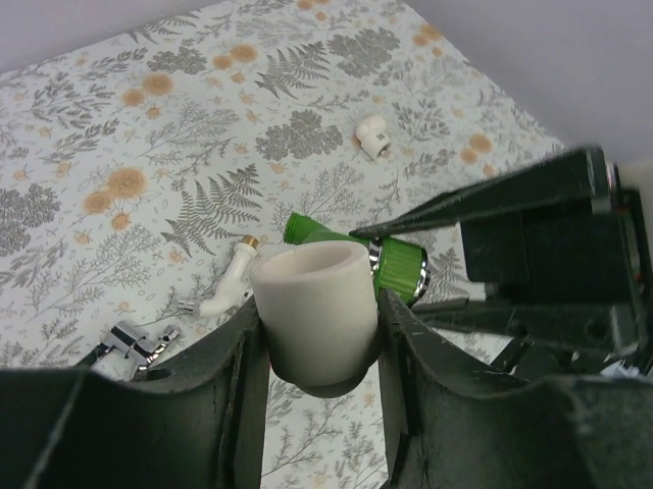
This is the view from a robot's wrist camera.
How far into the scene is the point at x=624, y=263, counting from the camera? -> 16.8 centimeters
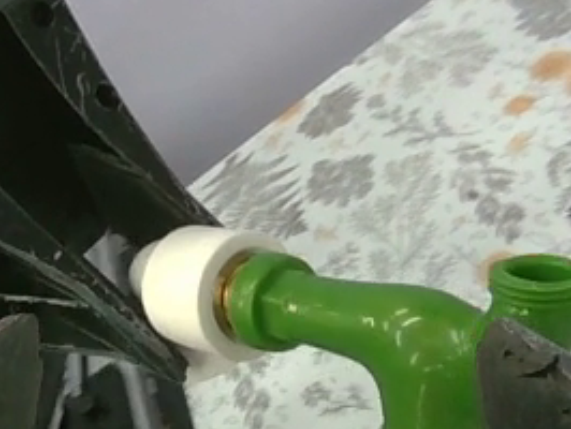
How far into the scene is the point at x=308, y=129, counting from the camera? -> 72.4 centimeters
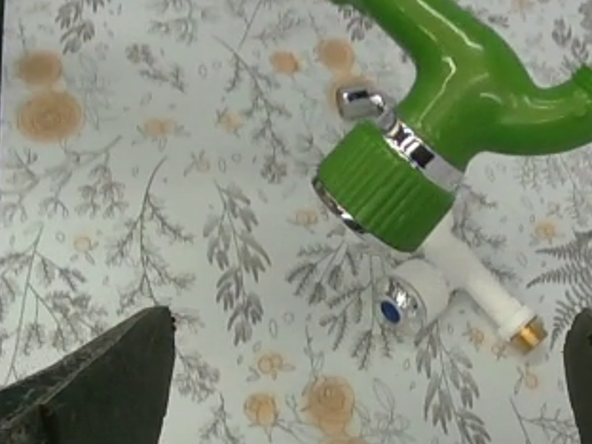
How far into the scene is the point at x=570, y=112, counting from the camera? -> 18.9 centimeters
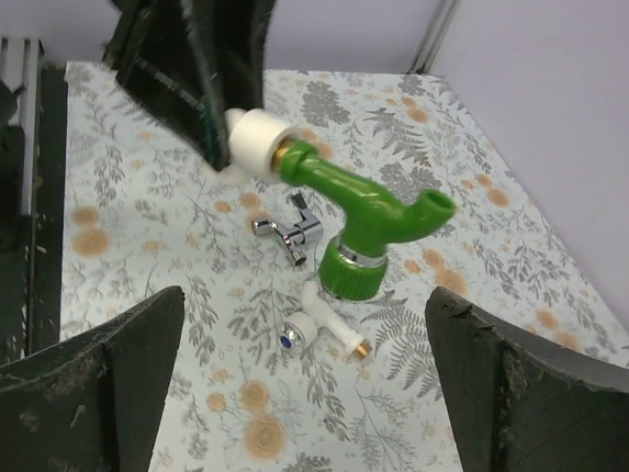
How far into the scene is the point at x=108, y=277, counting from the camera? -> 46.9 centimeters
